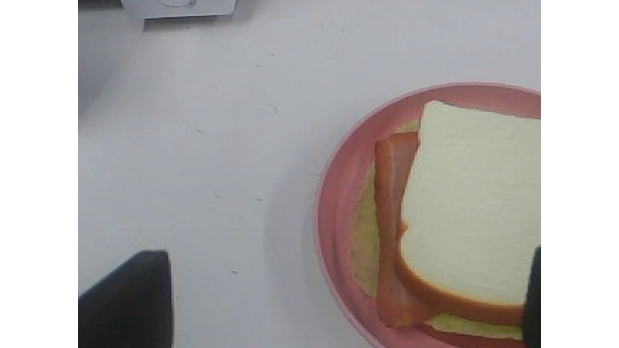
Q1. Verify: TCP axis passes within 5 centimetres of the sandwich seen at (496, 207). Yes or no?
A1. no

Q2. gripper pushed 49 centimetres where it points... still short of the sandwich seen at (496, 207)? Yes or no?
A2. no

